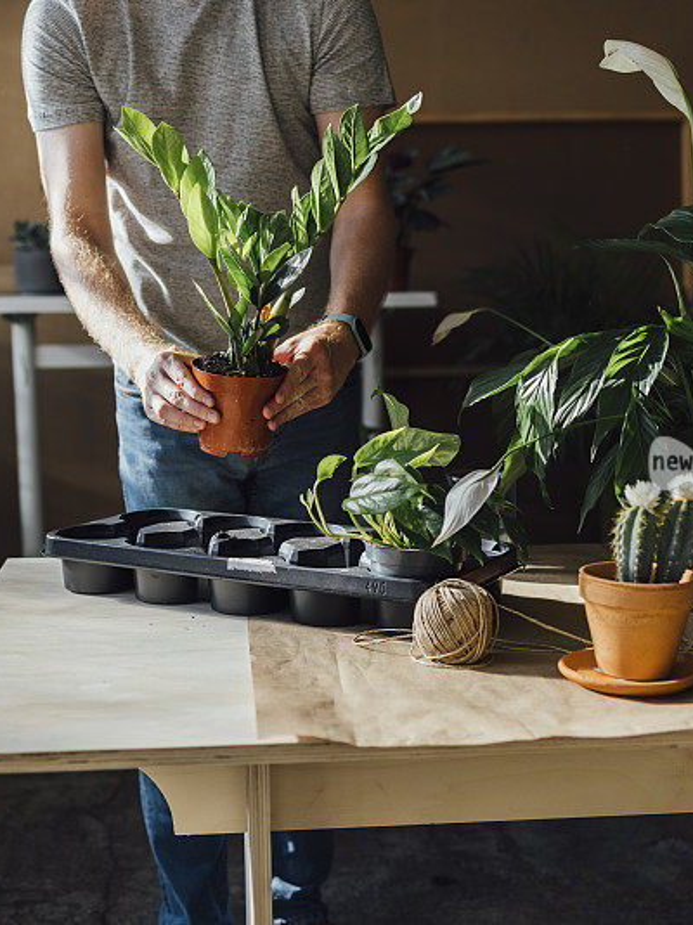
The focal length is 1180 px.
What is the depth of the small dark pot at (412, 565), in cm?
128.2
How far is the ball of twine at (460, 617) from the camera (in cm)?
119.0
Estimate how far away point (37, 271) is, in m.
3.248
